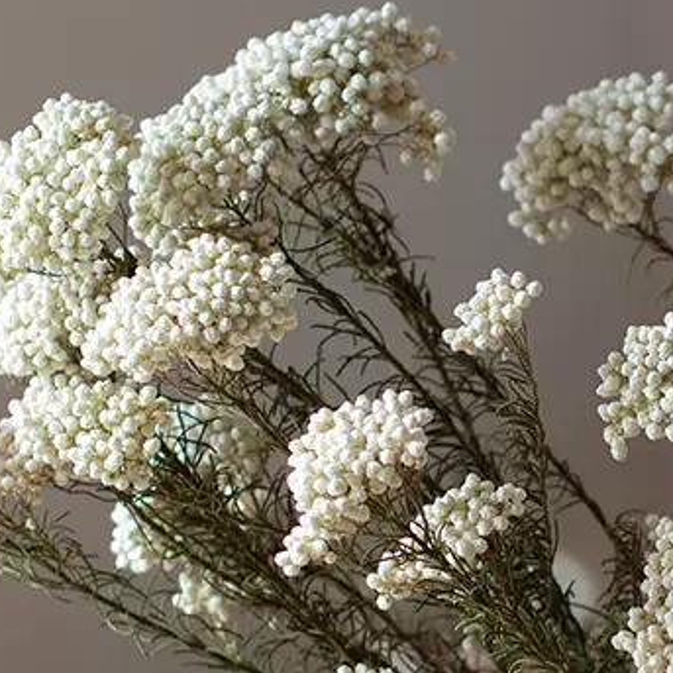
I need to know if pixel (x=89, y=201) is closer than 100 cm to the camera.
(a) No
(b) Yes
(b)
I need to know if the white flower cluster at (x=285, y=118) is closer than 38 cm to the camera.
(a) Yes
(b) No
(b)
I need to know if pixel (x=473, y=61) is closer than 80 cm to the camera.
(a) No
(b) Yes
(a)
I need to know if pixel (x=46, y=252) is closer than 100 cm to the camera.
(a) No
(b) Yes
(b)
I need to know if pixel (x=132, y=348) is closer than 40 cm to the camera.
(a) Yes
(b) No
(b)
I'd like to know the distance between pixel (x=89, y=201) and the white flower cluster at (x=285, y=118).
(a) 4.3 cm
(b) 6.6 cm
(a)
